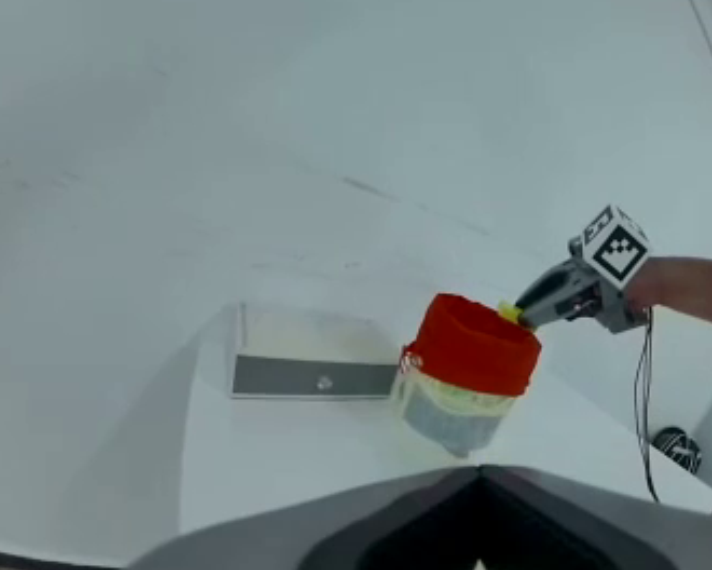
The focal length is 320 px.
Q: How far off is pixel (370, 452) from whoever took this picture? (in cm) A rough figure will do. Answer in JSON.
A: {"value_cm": 38}
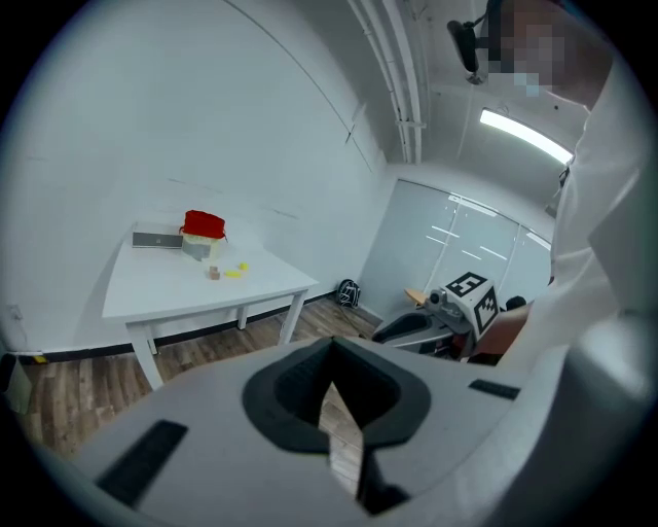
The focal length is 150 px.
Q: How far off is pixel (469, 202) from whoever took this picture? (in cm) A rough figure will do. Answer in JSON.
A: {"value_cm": 186}
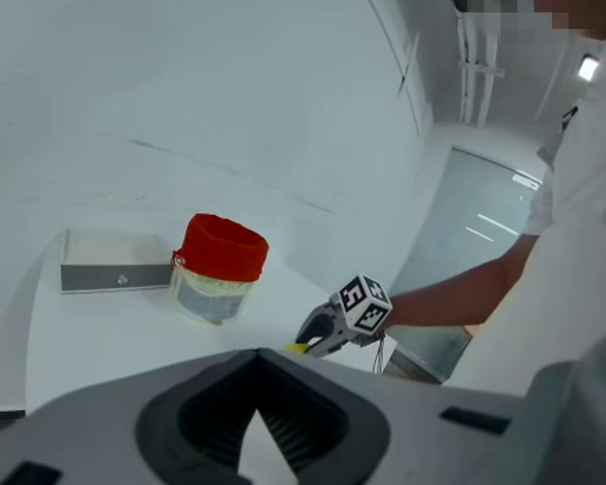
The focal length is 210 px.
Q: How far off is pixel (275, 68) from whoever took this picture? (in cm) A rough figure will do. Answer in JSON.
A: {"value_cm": 53}
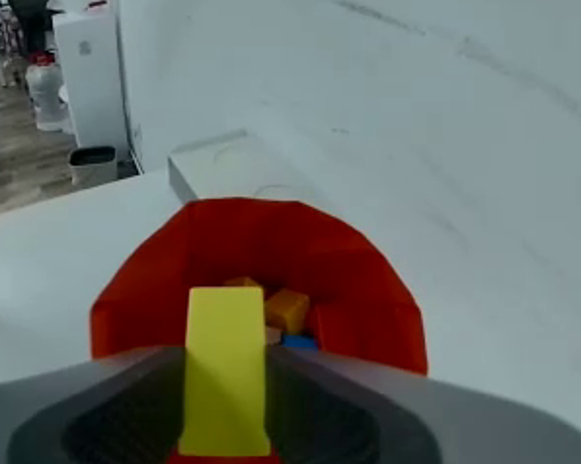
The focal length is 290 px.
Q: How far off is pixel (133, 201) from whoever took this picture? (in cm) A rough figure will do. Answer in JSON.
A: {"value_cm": 40}
